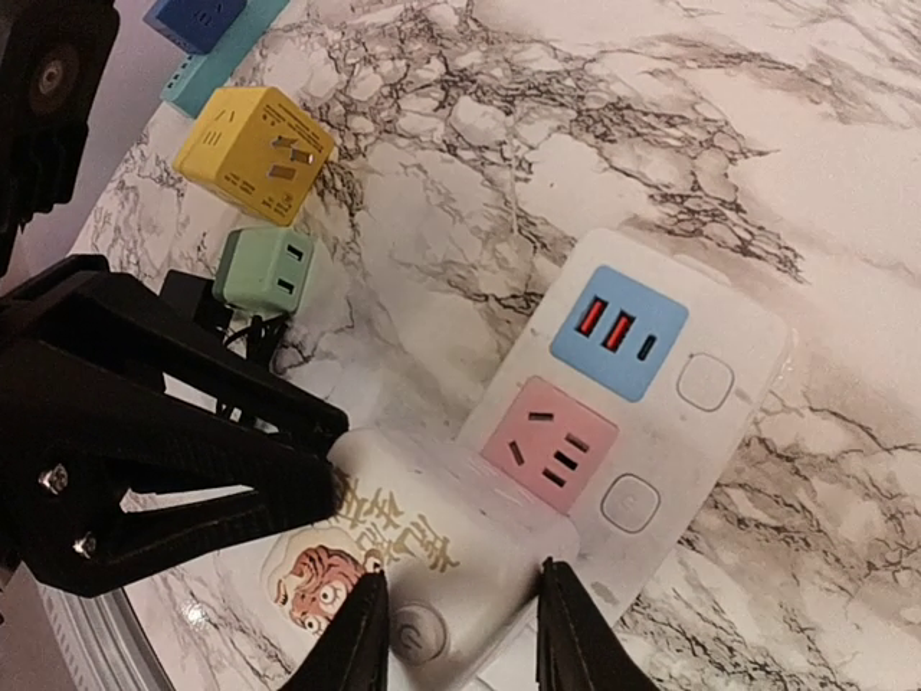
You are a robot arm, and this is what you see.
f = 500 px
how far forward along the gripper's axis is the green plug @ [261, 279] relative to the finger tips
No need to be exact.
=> 16 centimeters more.
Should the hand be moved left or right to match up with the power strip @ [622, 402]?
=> My answer: right.
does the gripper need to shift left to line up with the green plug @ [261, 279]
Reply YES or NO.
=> YES
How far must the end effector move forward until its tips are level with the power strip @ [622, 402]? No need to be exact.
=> 6 centimeters.
